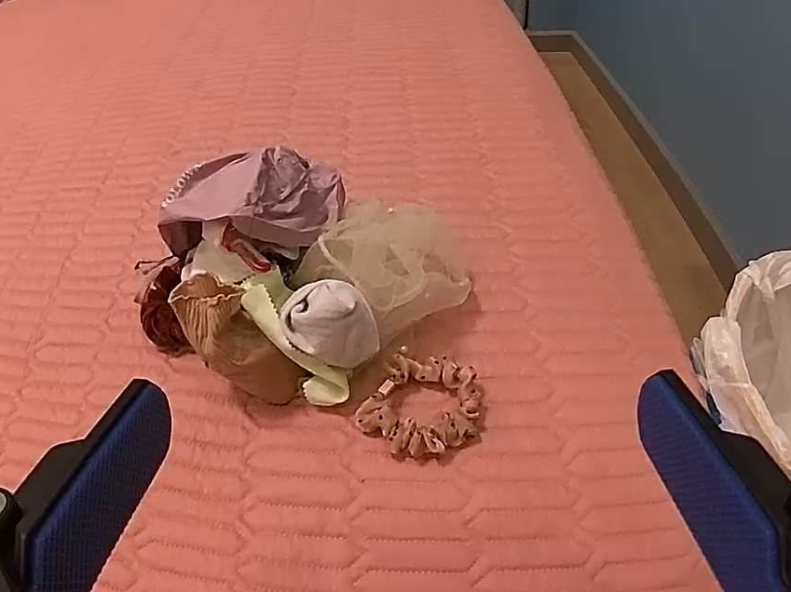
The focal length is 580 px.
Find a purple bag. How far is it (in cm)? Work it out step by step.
Location: (276, 195)
Endpoints: (162, 206), (344, 193)
Size in the image = √((344 - 162)² + (206 - 193)²) = 182 px
Actual size ≈ 12.6 cm
Distance = focal length × actual size / size in the image = 580 × 12.6 / 182 = 40.2 cm
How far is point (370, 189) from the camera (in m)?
0.522
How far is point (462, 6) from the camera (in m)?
0.874
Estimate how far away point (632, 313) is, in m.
0.408
